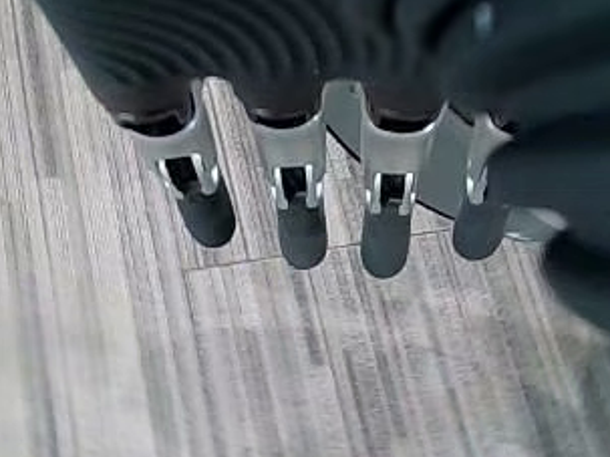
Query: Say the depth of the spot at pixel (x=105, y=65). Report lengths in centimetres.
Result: ~9.6 cm.
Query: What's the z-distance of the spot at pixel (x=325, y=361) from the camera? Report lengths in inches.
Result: ~24.1 in.
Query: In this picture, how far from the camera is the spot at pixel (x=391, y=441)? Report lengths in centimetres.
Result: ~58.1 cm.
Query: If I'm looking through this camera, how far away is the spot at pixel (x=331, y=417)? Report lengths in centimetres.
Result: ~58.7 cm.
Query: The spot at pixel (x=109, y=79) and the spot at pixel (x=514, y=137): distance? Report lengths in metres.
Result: ~0.059 m.
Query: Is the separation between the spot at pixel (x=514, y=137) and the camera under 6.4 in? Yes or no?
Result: Yes.
